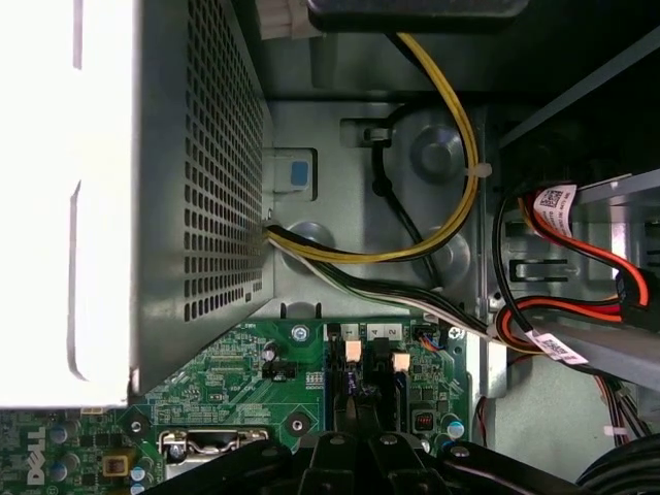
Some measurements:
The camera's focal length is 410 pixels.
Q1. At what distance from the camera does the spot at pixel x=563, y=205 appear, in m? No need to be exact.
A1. 0.14

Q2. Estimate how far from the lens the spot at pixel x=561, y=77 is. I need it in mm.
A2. 171

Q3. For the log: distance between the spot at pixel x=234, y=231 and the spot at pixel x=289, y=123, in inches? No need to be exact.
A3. 4

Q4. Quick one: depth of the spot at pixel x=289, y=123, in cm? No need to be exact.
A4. 21

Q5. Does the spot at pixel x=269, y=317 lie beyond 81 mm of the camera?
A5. Yep.

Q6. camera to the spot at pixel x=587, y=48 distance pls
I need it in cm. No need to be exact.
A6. 15

